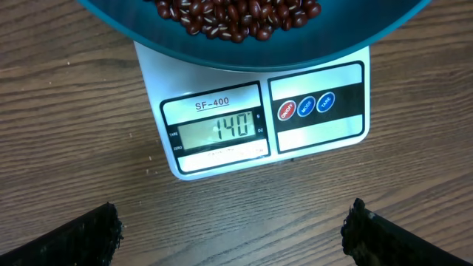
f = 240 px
Measured sideways from the fingers, the position of the bowl @ (111, 21) is 0.039 metres left.
The gripper is lined up with the beans @ (236, 13) once it moves 0.000 metres right and 0.074 metres up.
Projected onto the approach axis, the distance from the fingertips to the bowl @ (111, 21) comes to 0.012 metres.
The scale @ (318, 137) lies to the gripper's right.
The axial distance from the jaws to the scale @ (318, 137) is 0.091 metres.
The along-axis distance from the fingertips to the beans @ (236, 13) works out to 0.072 metres.
